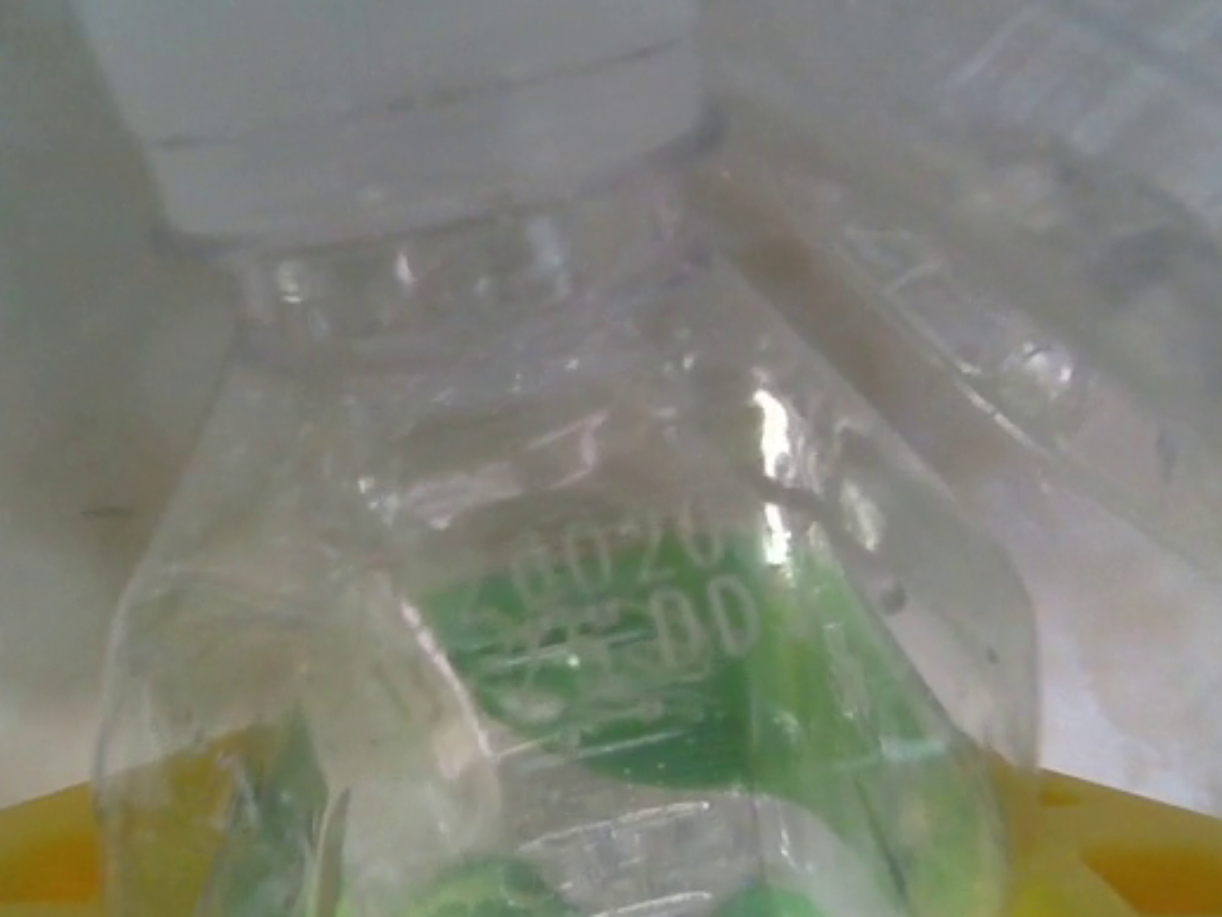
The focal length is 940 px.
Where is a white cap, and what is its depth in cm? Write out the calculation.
Position in the image: (342, 50)
Edges: (98, 56), (695, 56)
Apparent span = 695 - 98 = 597 px
True span: about 5.1 cm
Distance from the camera = focal length * true span / apparent span = 940 * 5.1 / 597 = 8.0 cm
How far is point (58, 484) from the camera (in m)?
0.089
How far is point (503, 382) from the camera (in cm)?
9.2
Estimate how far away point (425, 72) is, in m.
0.081
